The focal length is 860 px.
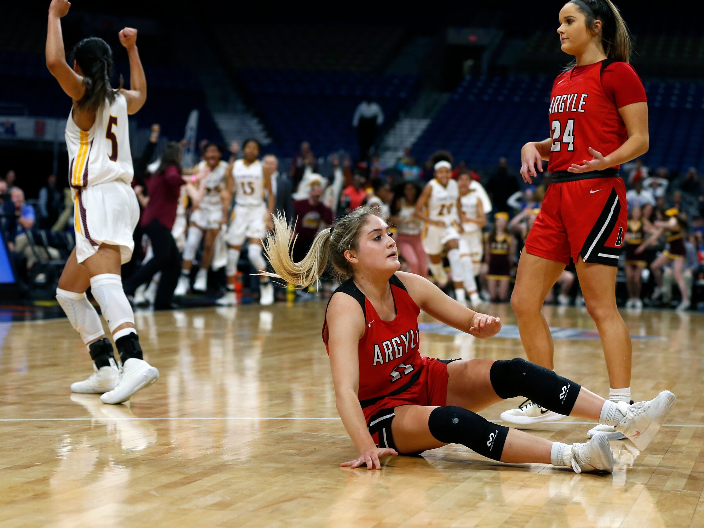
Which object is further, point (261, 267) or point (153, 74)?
point (153, 74)

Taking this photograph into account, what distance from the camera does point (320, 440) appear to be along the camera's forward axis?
3310 mm

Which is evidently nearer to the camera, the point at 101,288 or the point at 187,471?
the point at 187,471

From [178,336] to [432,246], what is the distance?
5723mm

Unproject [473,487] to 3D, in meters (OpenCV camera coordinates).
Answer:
(0.36, 0.67, 2.58)

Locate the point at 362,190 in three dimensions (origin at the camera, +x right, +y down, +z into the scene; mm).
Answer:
(171, -1193, 13944)

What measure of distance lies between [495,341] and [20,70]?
59.6 feet

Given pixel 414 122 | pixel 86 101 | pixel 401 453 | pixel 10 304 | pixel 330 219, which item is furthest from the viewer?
pixel 414 122

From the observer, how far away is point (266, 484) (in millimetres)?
2586

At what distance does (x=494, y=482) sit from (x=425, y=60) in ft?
79.1

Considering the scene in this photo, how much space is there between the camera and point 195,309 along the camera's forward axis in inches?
380

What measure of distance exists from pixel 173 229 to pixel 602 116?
882 centimetres

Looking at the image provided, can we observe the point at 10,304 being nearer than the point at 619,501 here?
No

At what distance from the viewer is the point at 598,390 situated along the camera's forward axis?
455cm

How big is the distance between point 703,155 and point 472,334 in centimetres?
1756

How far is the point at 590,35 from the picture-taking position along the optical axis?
11.7 feet

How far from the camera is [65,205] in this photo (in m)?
14.3

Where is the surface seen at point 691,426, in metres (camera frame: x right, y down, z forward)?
(1.46, 0.70, 3.69)

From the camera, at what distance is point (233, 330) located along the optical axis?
7.48 m

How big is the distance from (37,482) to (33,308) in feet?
22.6

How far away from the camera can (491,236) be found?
13.3m

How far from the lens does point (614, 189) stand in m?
3.49

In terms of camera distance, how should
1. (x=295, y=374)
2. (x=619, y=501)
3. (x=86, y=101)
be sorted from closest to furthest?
(x=619, y=501) < (x=86, y=101) < (x=295, y=374)
